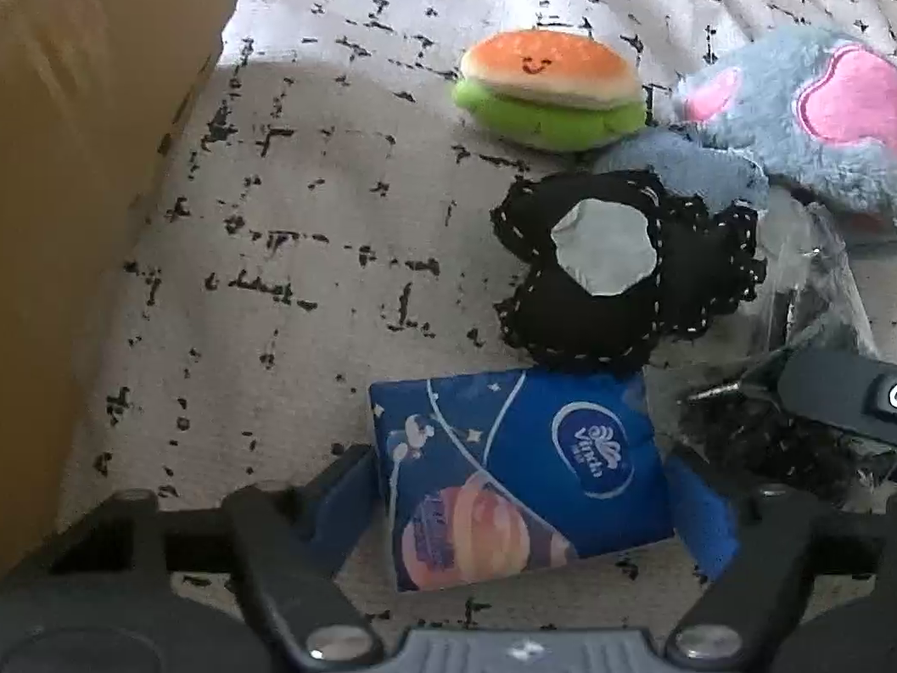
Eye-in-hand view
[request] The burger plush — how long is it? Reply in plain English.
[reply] Physically, the burger plush is about 0.060 m in length.
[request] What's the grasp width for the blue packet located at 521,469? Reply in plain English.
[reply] The true width of the blue packet located at 521,469 is 0.065 m.
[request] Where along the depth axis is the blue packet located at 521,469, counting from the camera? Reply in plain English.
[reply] The scene depth at the blue packet located at 521,469 is 0.139 m.
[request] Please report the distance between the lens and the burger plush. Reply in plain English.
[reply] The burger plush is at a depth of 0.183 m.
